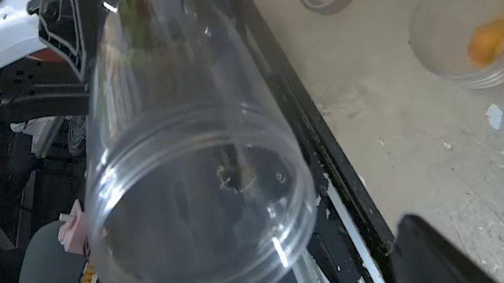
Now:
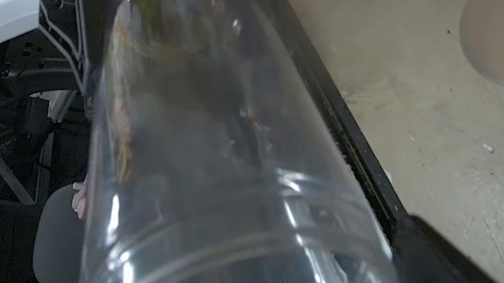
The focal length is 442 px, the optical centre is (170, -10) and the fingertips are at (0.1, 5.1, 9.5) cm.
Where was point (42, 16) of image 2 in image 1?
[42, 29]
